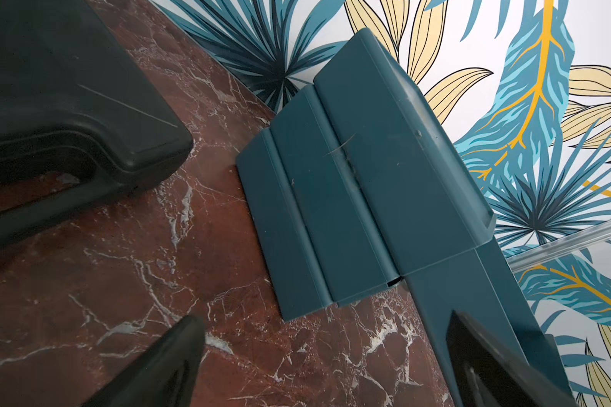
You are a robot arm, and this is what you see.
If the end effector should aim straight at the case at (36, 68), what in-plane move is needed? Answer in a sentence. Correction is 18.9cm to the left and 7.2cm up.
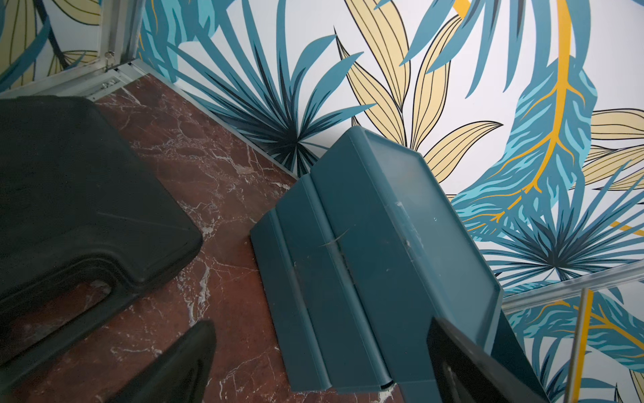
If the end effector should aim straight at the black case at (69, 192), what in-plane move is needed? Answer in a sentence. Correction is 20.2cm to the left and 1.2cm up.
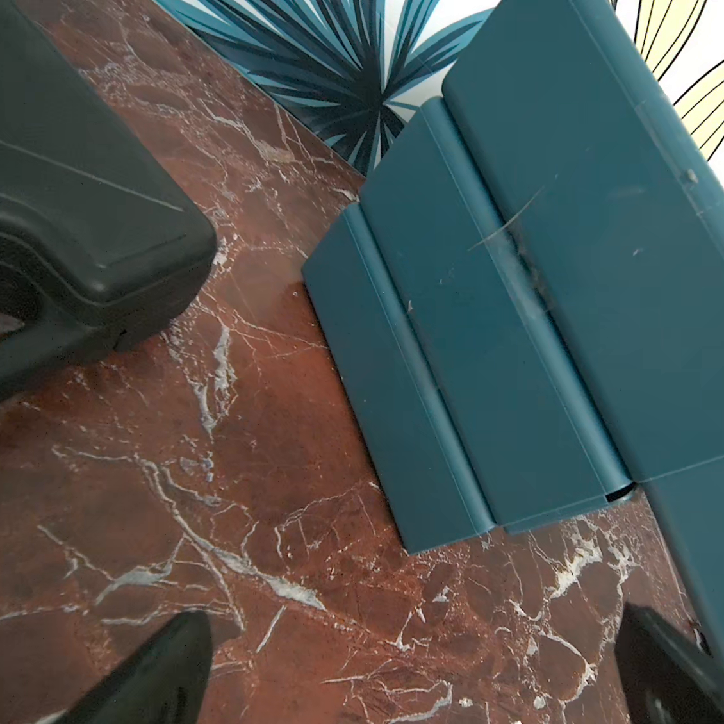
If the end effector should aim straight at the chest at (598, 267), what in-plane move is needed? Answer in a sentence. Correction is 7.6cm to the right and 4.8cm up.
